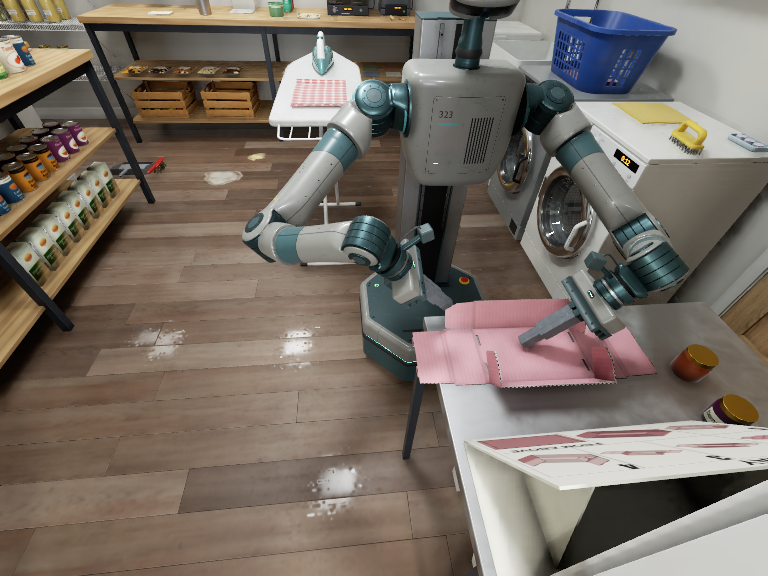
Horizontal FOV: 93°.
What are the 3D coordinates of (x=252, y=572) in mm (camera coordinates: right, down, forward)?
(-398, 861, 1099)

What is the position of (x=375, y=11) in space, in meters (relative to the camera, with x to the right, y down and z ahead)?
(-0.072, -2.327, 3.058)

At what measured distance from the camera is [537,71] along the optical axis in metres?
2.054

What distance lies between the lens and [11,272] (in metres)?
1.448

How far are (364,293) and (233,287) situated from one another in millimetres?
811

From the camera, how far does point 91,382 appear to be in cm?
153.1

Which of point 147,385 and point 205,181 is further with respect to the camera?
point 205,181

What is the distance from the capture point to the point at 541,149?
1.945m

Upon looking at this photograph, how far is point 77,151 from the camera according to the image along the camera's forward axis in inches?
75.09

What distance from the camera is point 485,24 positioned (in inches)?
37.93

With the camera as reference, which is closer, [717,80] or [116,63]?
[717,80]

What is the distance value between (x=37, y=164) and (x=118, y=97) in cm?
168.0

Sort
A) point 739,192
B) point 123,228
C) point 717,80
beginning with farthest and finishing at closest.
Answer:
point 123,228 → point 717,80 → point 739,192

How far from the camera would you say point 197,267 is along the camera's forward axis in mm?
2058

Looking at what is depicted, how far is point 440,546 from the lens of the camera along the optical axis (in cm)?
116.0

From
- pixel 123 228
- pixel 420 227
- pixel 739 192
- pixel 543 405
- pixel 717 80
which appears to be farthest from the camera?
pixel 123 228

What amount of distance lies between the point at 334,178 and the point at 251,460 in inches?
41.84

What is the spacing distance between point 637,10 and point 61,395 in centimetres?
341.7

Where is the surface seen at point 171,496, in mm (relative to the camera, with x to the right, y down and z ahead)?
(-724, 710, 1237)

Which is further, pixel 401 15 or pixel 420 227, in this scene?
pixel 401 15

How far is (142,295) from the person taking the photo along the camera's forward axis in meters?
1.893

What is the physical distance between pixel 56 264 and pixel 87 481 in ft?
3.531

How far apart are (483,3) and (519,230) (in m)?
1.635
